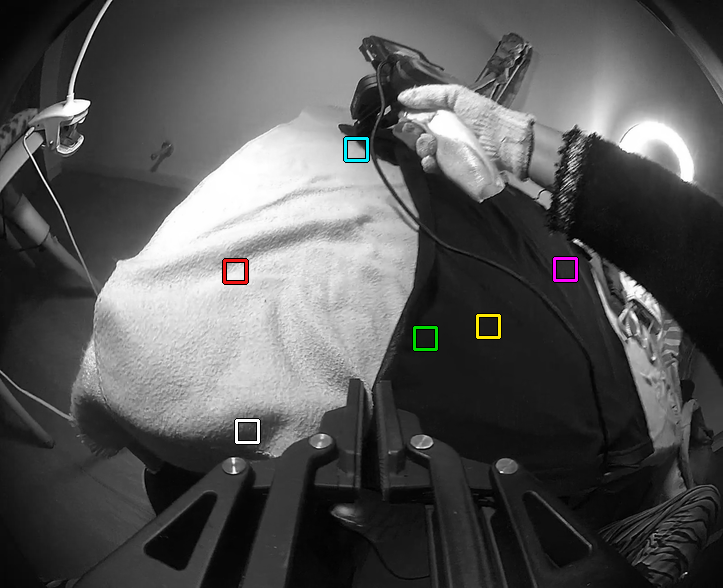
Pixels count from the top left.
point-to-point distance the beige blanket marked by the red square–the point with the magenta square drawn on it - 0.383 m
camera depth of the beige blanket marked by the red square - 0.139 m
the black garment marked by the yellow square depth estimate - 0.178 m
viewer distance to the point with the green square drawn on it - 0.154 m
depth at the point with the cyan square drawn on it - 0.299 m
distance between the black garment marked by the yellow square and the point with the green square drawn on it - 0.056 m
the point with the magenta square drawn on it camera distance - 0.304 m
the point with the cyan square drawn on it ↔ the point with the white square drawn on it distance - 0.319 m
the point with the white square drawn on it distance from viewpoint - 0.097 m
